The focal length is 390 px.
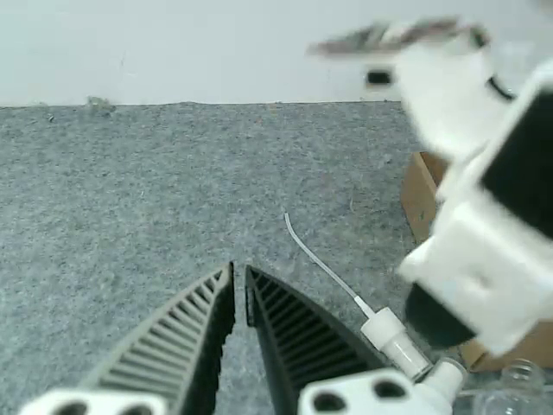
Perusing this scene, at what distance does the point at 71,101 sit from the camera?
451 millimetres

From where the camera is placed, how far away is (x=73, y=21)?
1.281 ft

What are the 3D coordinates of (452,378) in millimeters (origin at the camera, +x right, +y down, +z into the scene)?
(97, 92, 215)

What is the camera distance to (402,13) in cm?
37.6

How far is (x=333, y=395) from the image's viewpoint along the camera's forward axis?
0.073 meters

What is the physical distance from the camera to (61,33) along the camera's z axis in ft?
1.309

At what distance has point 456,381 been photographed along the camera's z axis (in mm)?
214

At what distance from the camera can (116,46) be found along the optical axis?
409mm

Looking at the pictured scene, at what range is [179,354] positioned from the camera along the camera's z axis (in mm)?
88

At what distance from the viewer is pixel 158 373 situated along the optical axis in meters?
0.083
